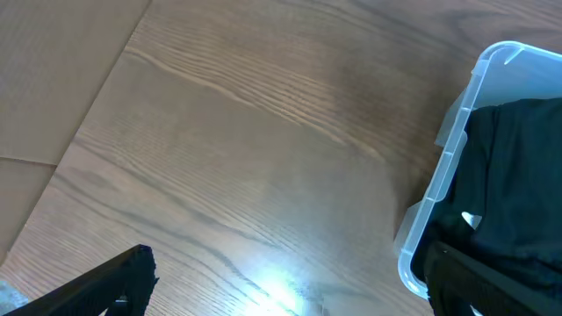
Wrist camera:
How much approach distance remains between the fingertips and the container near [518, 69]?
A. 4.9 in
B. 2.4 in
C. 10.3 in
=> C
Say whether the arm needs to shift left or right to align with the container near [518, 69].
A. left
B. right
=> B
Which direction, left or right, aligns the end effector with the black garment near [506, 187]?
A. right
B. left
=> A
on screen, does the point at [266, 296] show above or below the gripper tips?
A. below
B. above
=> A
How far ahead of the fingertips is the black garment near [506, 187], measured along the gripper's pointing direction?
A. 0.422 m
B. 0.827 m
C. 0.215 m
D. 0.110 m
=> C
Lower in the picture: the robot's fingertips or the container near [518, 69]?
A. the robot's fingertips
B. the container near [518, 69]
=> A
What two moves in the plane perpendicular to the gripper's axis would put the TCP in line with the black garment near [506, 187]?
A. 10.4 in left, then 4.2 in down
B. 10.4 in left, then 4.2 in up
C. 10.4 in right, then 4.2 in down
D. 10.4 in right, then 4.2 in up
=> C
